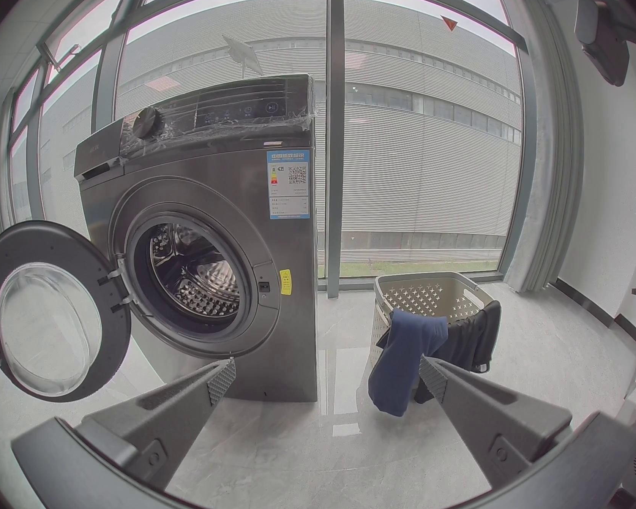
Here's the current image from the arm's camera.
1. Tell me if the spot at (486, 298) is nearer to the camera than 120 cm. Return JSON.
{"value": true}
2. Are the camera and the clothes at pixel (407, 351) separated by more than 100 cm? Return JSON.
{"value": false}
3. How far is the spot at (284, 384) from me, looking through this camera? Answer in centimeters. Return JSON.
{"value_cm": 50.0}
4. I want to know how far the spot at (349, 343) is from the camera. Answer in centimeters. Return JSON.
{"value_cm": 81.7}
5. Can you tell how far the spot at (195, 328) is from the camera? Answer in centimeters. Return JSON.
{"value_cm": 45.4}
